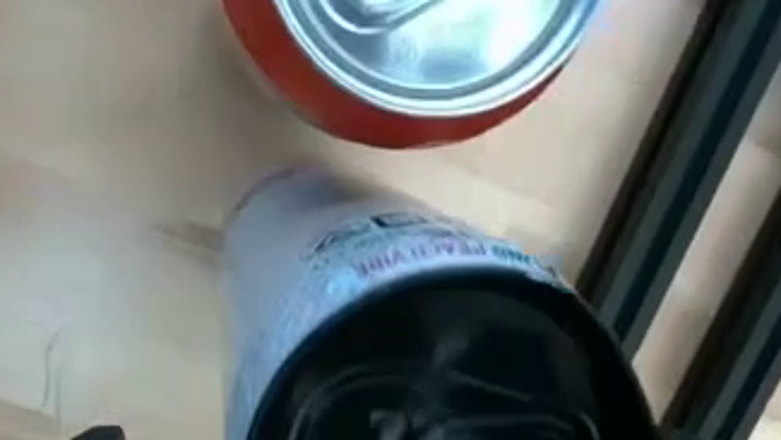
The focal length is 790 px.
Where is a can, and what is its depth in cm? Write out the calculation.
Position in the image: (409, 13)
Opposite edges: (234, 28), (585, 28)
Size in the image = 585 - 234 = 351 px
Real size: about 5.5 cm
Distance from the camera = focal length * real size / size in the image = 790 * 5.5 / 351 = 12.4 cm
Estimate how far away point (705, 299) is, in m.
0.27
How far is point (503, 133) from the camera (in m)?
0.24
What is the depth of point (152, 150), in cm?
23.2
